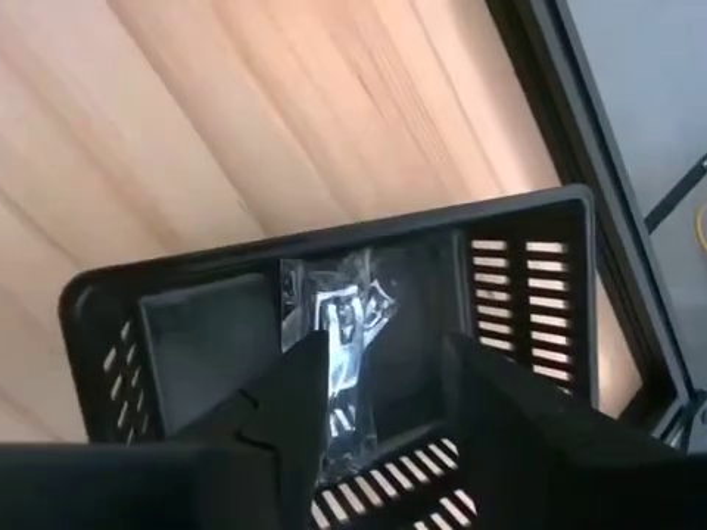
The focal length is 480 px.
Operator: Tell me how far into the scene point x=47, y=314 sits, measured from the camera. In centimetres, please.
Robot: 13.6 centimetres.
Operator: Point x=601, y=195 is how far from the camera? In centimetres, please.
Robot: 22.0 centimetres.
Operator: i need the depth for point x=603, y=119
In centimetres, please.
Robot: 21.4 centimetres.
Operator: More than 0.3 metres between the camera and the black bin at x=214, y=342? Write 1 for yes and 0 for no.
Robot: 0
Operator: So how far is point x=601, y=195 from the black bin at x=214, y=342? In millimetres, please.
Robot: 181 millimetres.
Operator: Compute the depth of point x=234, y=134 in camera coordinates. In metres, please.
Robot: 0.156 metres.
